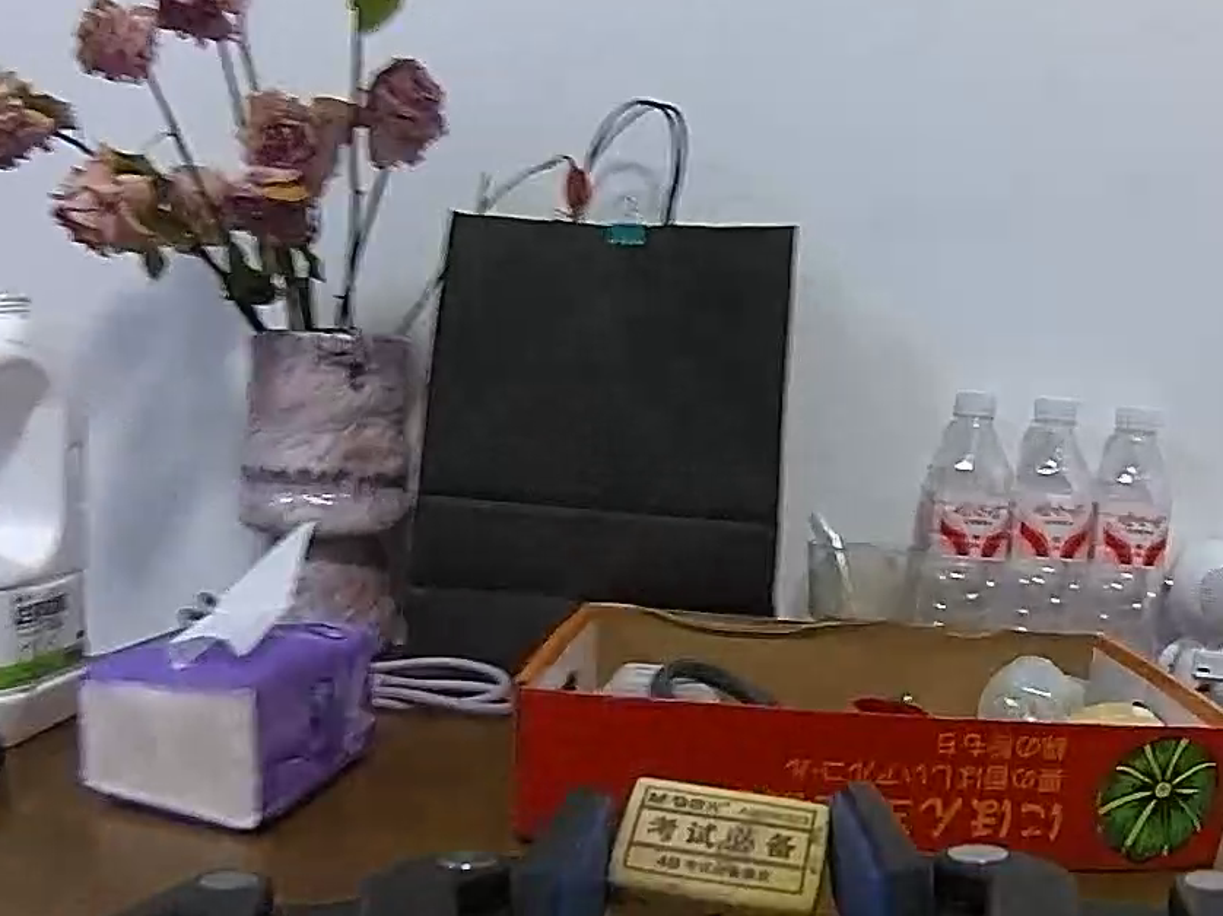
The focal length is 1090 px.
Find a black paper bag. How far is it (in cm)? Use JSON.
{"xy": [607, 420], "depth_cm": 72.2}
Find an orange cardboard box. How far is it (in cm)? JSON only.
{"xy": [963, 760], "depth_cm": 44.7}
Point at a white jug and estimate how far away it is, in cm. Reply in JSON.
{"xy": [2, 501], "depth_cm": 50.5}
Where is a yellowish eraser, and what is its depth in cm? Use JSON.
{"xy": [720, 858], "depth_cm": 14.5}
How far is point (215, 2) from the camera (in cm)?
56.1
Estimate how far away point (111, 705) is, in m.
0.427
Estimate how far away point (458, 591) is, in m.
0.726
